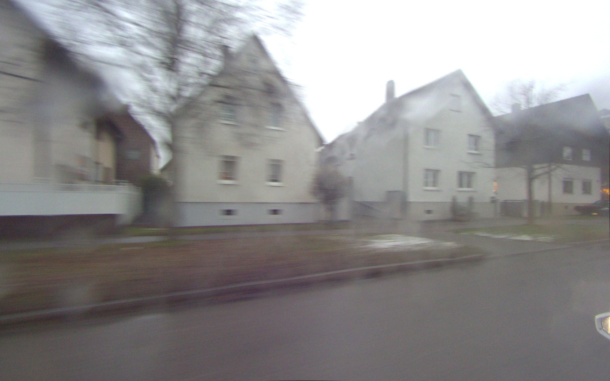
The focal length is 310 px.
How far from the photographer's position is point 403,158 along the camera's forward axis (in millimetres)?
20489

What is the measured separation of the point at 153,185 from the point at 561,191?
33593mm

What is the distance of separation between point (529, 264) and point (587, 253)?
3117mm

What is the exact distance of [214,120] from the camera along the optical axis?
1483 cm

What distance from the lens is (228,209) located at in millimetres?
15233

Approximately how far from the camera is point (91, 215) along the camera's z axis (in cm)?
1111

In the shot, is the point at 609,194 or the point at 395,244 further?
the point at 609,194

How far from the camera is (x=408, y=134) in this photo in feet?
66.6

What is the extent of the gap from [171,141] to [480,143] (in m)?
22.5

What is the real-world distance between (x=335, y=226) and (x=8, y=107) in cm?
1249

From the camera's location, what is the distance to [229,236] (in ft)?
27.3

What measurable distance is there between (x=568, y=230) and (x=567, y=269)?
729cm

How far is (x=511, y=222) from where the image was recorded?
15.0 meters

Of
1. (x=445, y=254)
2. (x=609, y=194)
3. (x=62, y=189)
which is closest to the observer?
(x=445, y=254)

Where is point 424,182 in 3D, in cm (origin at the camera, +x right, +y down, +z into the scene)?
(793, -65, 2117)

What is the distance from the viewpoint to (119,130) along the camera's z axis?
27412 millimetres

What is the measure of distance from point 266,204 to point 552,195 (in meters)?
26.1

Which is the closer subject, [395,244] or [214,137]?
[395,244]

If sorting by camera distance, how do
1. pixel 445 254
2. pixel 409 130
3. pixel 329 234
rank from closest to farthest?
pixel 445 254
pixel 329 234
pixel 409 130

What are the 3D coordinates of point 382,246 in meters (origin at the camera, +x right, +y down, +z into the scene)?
(1.83, 1.26, 7.65)

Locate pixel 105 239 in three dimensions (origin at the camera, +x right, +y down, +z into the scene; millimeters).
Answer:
(-4856, 1079, 7539)

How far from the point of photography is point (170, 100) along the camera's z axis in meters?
8.11

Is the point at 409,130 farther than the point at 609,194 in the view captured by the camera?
No
